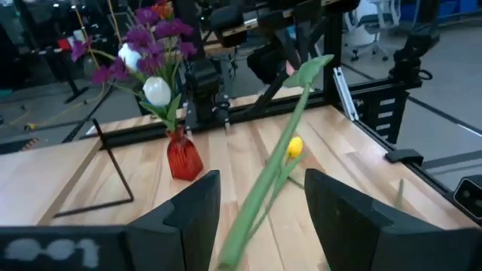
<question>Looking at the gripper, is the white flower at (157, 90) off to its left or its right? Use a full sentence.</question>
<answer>In the photo, the white flower at (157, 90) is found to the left of the gripper.</answer>
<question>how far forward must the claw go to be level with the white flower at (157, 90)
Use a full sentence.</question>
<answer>Measured along the approach axis, the fingertips are short of the white flower at (157, 90) by 25.9 centimeters.</answer>
